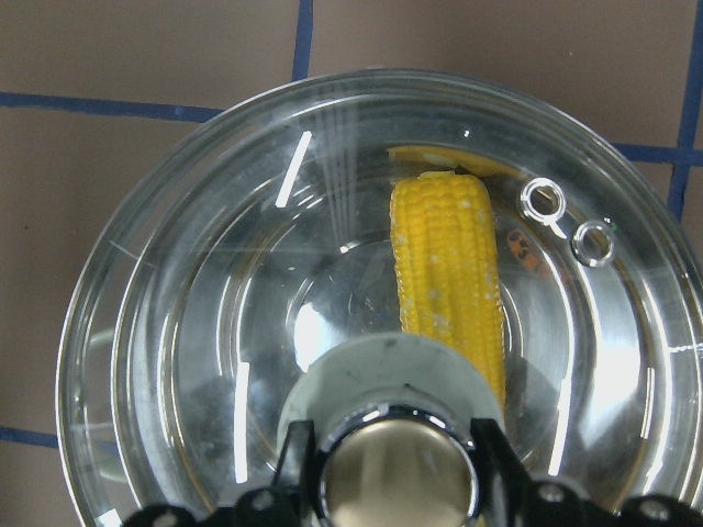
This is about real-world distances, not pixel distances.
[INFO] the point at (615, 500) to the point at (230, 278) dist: 20cm
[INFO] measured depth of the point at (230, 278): 25cm
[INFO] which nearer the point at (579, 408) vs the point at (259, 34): the point at (579, 408)
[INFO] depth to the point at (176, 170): 20cm
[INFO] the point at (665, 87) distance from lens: 31cm
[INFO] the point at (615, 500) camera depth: 21cm
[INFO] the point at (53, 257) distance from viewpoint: 35cm
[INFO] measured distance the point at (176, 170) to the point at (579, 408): 22cm
